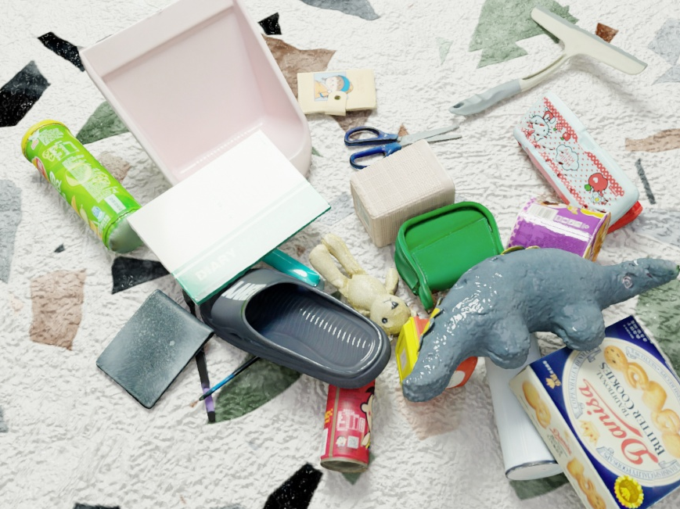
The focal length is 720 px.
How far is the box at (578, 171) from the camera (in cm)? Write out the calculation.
Opposite edges: (527, 111), (625, 224)
Real size across the line of sight ≈ 19.8 cm
Size in pixels = √((625 − 527)² + (224 − 111)²) = 150 px
Distance from the camera = focal length × real size / size in pixels = 720 × 19.8 / 150 = 95.0 cm
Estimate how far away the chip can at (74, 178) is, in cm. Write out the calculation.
Opposite edges: (32, 125), (141, 245)
Real size across the line of sight ≈ 21.6 cm
Size in pixels = √((141 − 32)² + (245 − 125)²) = 162 px
Distance from the camera = focal length × real size / size in pixels = 720 × 21.6 / 162 = 96.0 cm
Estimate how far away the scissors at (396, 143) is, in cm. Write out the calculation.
Opposite edges: (349, 161), (458, 126)
Real size across the line of sight ≈ 16.2 cm
Size in pixels = √((458 − 349)² + (161 − 126)²) = 114 px
Distance from the camera = focal length × real size / size in pixels = 720 × 16.2 / 114 = 102.3 cm
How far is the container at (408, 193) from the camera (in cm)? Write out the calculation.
Opposite edges: (358, 218), (442, 165)
Real size across the line of sight ≈ 12.9 cm
Size in pixels = √((442 − 358)² + (218 − 165)²) = 99 px
Distance from the camera = focal length × real size / size in pixels = 720 × 12.9 / 99 = 93.8 cm
